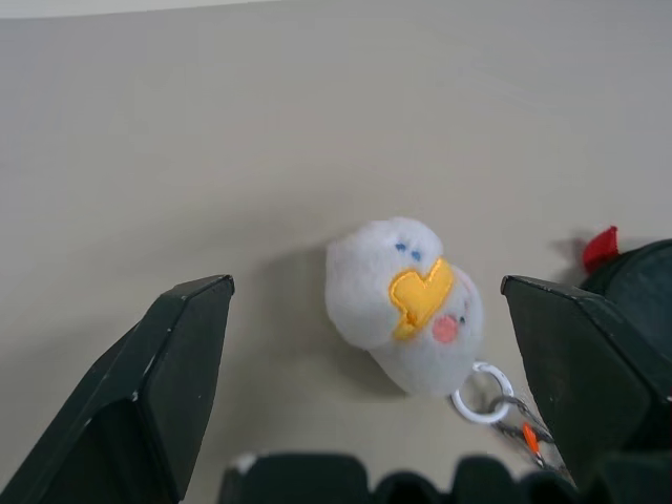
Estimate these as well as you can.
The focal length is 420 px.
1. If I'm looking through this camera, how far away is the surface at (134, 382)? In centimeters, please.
6.1
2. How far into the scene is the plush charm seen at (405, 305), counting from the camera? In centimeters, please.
13.5
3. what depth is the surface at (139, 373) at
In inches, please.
2.4
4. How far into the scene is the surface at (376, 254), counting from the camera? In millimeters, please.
141
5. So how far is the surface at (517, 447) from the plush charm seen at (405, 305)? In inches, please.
2.8
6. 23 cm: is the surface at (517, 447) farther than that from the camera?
no
